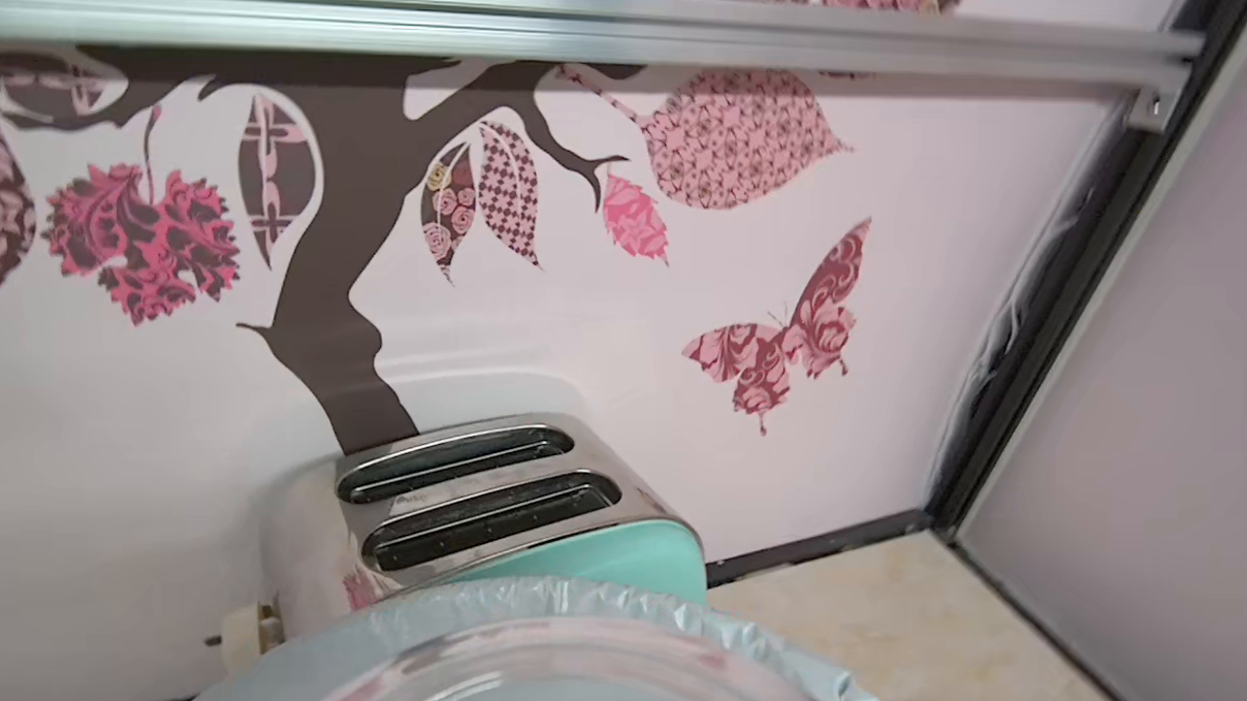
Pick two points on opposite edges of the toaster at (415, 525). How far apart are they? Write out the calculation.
Real size ≈ 23.9 cm
Endpoints: (262, 540), (664, 503)
Apparent size = √((664 - 262)² + (540 - 503)²) = 404 px
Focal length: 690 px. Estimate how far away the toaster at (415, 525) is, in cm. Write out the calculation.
Depth = focal length · real size / apparent size = 690 · 23.9 / 404 = 40.8 cm
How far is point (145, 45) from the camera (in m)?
0.311
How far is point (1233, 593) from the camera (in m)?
0.571
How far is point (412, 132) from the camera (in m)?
0.381
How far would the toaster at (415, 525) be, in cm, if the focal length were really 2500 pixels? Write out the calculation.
Depth = focal length · real size / apparent size = 2500 · 23.9 / 404 = 147.9 cm
